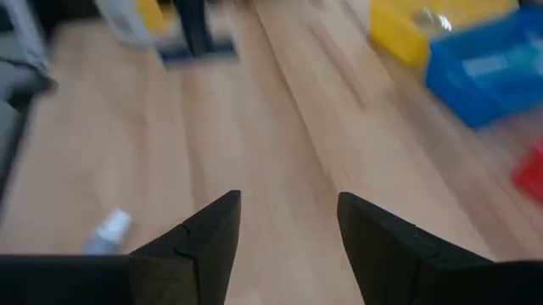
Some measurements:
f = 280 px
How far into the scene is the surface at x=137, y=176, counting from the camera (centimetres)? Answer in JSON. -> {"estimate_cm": 29.6}
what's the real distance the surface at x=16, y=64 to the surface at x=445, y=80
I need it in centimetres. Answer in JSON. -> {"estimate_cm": 59.4}
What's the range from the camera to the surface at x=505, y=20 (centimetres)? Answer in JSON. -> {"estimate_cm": 33.5}
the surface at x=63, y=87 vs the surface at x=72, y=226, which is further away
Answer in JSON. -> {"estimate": "surface at x=63, y=87"}
